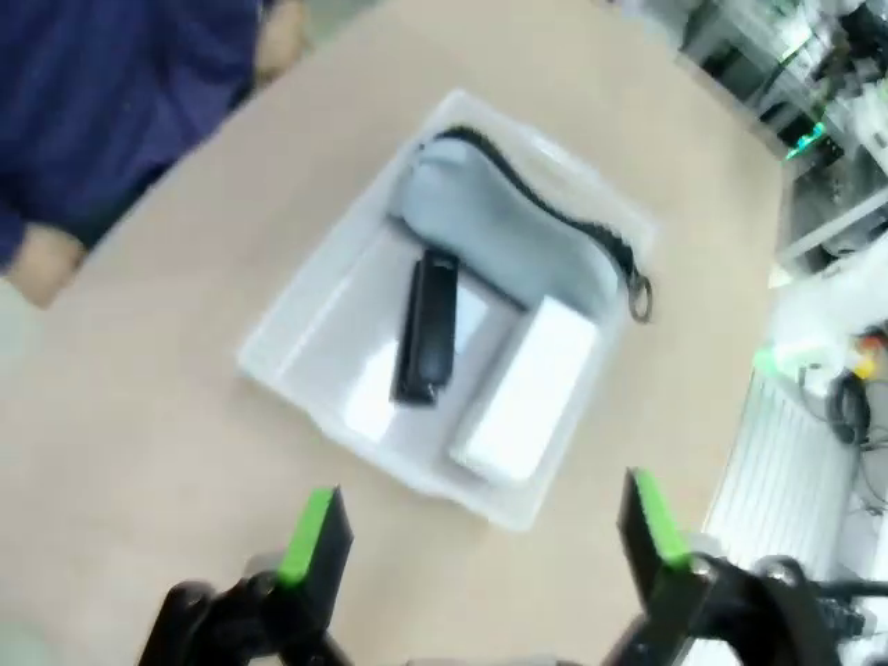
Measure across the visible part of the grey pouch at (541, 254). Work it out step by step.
Real size: about 18.6 cm
Edges: (415, 159), (611, 306)
Size in the image = sqrt((611 - 415)^2 + (306 - 159)^2) = 245 px
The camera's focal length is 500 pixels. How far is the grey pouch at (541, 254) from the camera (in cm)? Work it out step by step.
Depth = focal length * real size / size in the image = 500 * 18.6 / 245 = 38.0 cm
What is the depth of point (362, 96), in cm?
45.7
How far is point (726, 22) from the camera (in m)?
1.176
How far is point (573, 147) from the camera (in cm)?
51.1
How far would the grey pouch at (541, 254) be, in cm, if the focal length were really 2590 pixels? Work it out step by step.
Depth = focal length * real size / size in the image = 2590 * 18.6 / 245 = 196.6 cm
